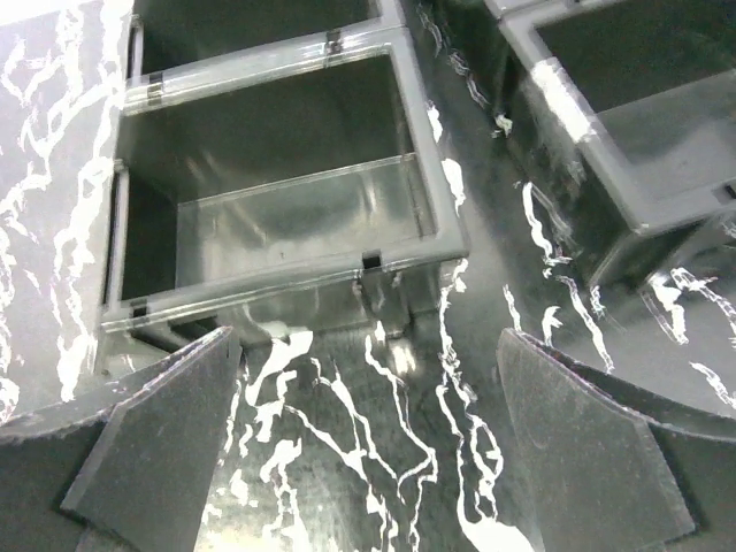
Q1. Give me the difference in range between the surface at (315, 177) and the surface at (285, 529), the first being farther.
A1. 2.8 inches

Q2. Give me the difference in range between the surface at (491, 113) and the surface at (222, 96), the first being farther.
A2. 2.6 inches

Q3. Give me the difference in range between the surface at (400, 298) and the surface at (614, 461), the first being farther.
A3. 4.3 inches

